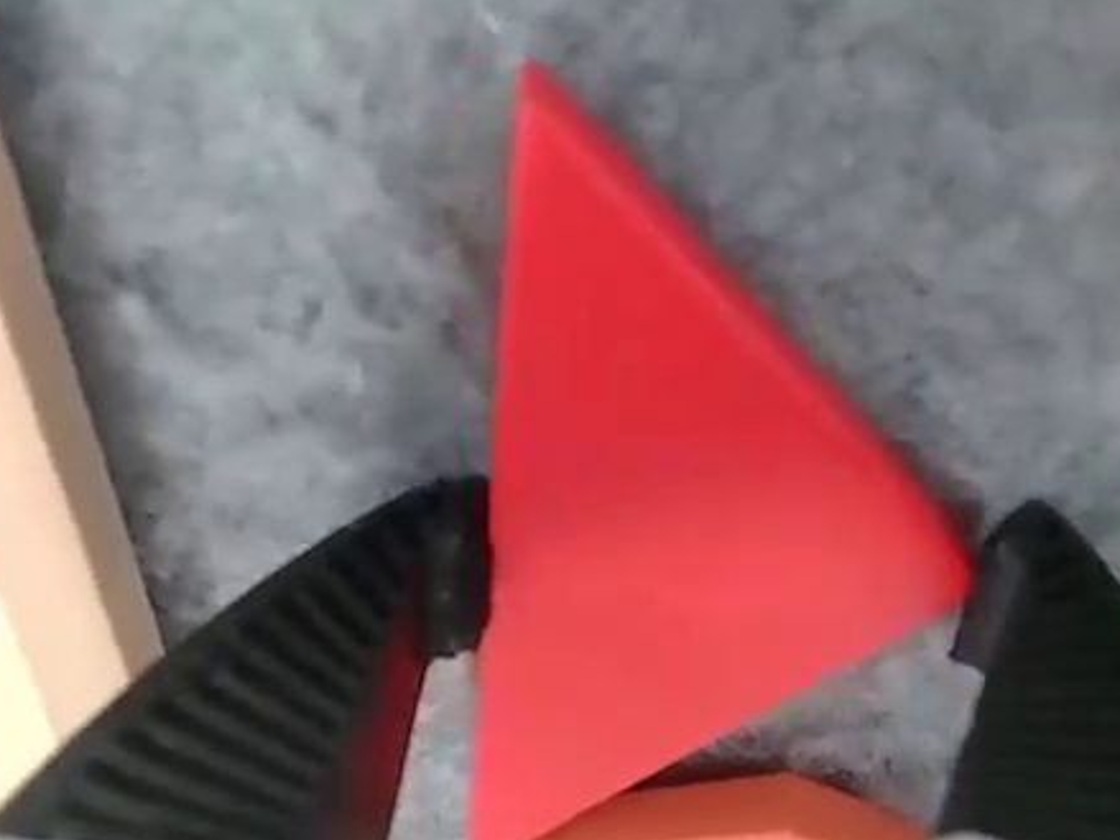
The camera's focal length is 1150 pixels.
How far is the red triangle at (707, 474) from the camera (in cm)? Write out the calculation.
Real span ≈ 4.4 cm
Edge pixels: (493, 463), (926, 487)
Span in pixels = √((926 − 493)² + (487 − 463)²) = 434 px
Depth = focal length × real span ÷ span in pixels = 1150 × 4.4 ÷ 434 = 11.7 cm
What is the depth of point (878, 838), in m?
0.14
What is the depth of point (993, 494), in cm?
12.0
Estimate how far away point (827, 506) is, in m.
0.11
